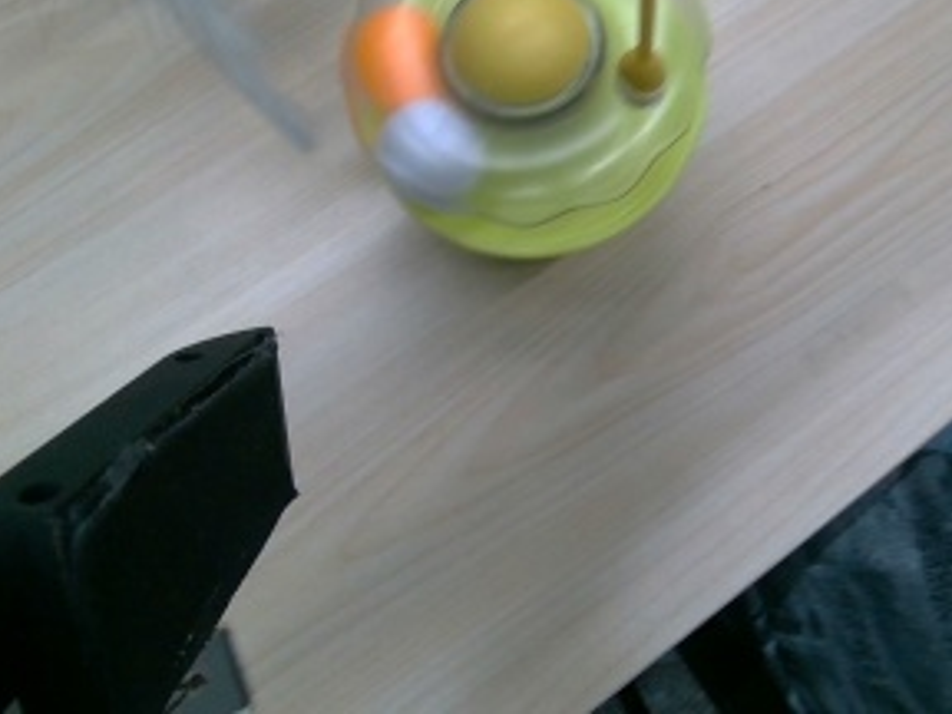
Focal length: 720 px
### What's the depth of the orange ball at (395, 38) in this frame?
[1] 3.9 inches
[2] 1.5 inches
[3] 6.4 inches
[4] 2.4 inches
[3] 6.4 inches

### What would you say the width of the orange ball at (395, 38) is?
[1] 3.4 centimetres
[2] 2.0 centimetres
[2] 2.0 centimetres

